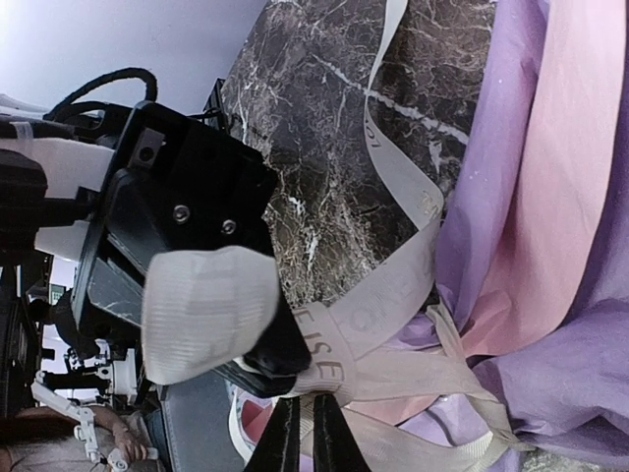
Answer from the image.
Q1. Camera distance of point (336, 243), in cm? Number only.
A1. 24.0

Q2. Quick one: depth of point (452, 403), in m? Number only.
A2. 0.105

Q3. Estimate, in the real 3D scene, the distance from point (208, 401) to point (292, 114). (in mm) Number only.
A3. 373

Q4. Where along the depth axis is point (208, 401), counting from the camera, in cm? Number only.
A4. 40.5

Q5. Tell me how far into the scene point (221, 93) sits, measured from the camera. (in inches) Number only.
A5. 21.8

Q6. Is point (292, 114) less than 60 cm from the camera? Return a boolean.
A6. True

